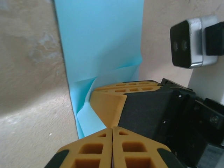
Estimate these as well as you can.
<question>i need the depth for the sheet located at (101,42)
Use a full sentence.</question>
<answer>The sheet located at (101,42) has a depth from the camera of 12.2 centimetres.</answer>
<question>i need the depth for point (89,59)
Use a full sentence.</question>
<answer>Point (89,59) has a depth from the camera of 11.9 centimetres.</answer>
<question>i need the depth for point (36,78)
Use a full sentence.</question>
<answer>Point (36,78) has a depth from the camera of 9.3 centimetres.</answer>
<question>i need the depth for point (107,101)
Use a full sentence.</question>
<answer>Point (107,101) has a depth from the camera of 11.6 centimetres.</answer>
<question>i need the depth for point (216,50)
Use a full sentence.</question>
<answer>Point (216,50) has a depth from the camera of 10.0 centimetres.</answer>
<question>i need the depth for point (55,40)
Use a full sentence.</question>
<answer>Point (55,40) has a depth from the camera of 9.4 centimetres.</answer>
